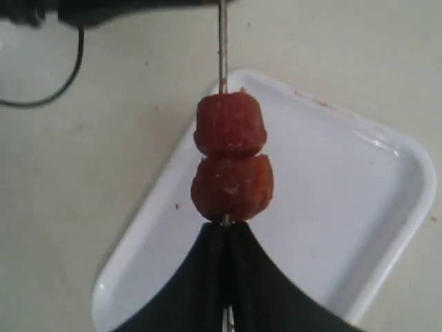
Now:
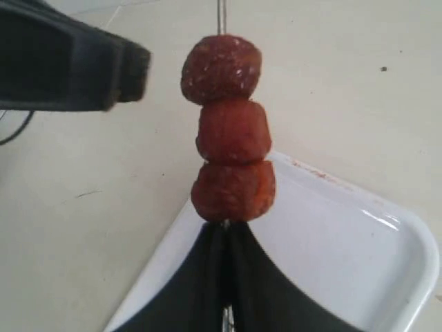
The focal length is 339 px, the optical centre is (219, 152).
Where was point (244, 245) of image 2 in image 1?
on the gripper
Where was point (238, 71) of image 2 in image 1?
moved
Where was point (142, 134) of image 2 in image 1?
[132, 67]
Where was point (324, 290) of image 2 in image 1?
[322, 213]
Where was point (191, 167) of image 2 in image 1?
[187, 99]
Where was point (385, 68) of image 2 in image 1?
out of view
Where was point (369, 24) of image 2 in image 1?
out of view
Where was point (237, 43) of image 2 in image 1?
moved
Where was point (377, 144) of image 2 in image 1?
[382, 71]
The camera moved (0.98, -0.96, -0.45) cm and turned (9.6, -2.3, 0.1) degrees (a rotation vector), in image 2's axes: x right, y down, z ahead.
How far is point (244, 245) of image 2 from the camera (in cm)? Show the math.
In image 1: it moves with the camera, so can't triangulate
Depth ≈ 9.7 cm
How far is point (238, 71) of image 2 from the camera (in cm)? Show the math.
In image 1: it moved, so can't triangulate
Depth ≈ 10.5 cm
